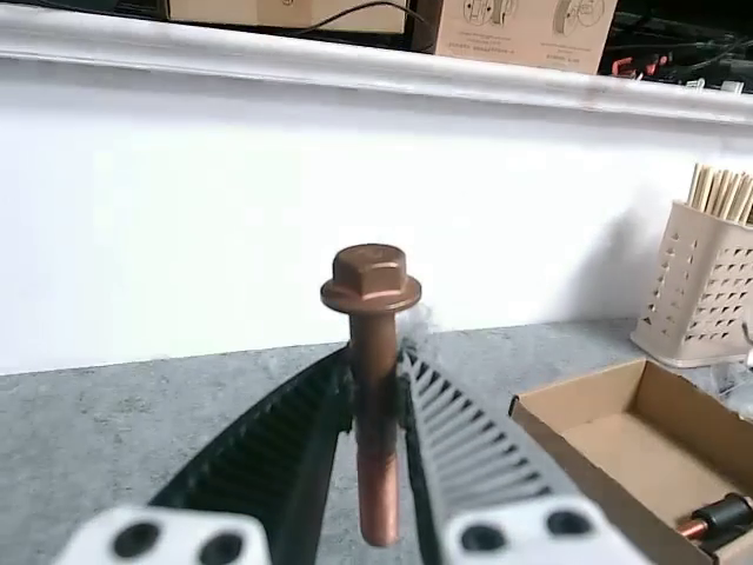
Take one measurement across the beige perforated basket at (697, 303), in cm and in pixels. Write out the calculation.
Physical size ≈ 18.1 cm
Edges: (682, 366), (728, 221)
Size in the image = √((728 - 682)² + (366 - 221)²) = 152 px
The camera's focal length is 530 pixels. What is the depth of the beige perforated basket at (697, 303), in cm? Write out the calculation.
Depth = focal length × physical size / size in the image = 530 × 18.1 / 152 = 63.1 cm
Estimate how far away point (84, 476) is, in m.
0.372
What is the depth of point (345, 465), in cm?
40.2
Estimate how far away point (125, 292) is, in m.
0.506
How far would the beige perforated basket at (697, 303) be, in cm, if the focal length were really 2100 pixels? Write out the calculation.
Depth = focal length × physical size / size in the image = 2100 × 18.1 / 152 = 250.1 cm
